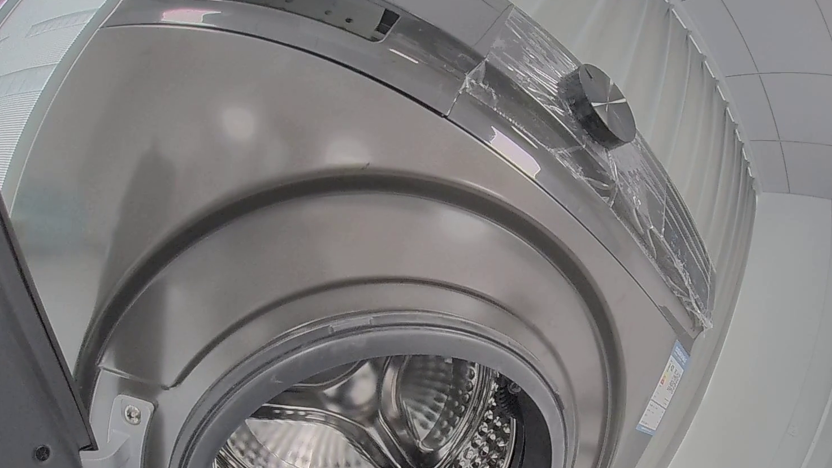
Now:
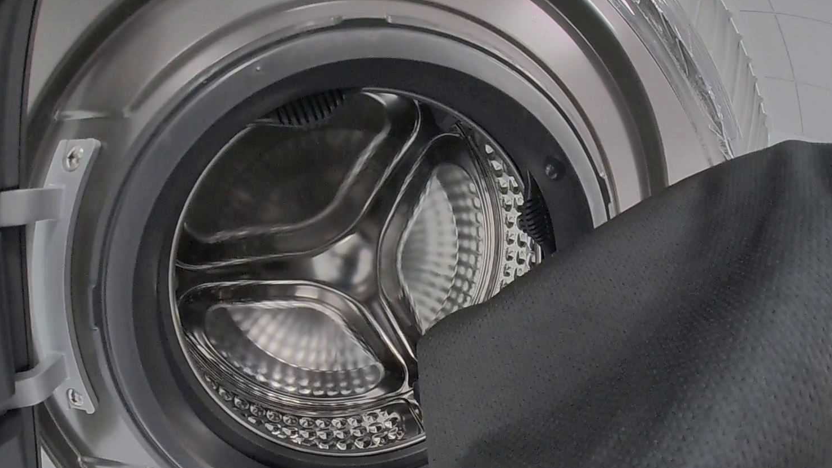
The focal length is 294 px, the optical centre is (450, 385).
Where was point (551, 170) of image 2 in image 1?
[514, 387]
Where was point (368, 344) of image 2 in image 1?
[368, 455]
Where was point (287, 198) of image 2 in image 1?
hidden
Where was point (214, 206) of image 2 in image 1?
hidden
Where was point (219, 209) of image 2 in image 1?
hidden
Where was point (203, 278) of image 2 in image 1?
hidden
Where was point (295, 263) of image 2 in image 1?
[308, 387]
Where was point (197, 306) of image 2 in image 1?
hidden
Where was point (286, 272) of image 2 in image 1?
[299, 395]
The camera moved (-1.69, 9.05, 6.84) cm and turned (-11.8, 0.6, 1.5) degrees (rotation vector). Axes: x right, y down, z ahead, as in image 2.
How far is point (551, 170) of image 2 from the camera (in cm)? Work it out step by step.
Same point in image 1: (514, 387)
Lens distortion: too large to triangulate
Depth ≈ 15.5 cm
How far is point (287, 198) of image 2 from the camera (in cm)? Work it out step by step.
Same point in image 1: hidden, so can't triangulate
Depth ≈ 32.7 cm
